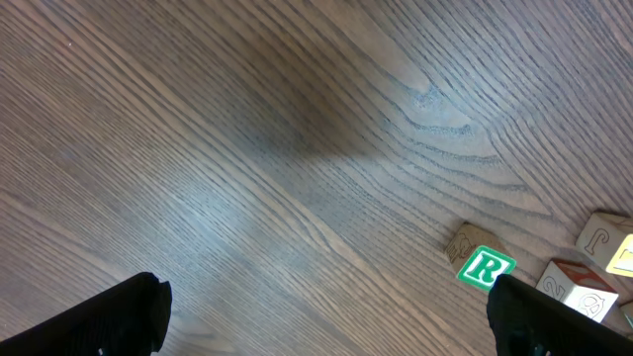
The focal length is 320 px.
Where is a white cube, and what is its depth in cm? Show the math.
Location: (605, 238)
Edges: (602, 268), (612, 215)
Apparent span = sqrt((612 - 602)**2 + (268 - 215)**2) = 54 px
Physical span ~ 3.8 cm
Distance = focal length * physical span / apparent span = 320 * 3.8 / 54 = 22.5 cm
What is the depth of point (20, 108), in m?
0.234
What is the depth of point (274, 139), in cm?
22.8
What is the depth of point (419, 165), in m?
0.226
